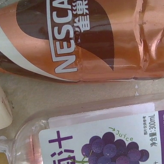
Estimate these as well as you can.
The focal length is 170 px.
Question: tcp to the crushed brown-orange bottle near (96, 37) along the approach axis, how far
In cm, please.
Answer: approximately 2.0 cm

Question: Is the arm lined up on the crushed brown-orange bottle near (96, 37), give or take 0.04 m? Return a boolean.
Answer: false

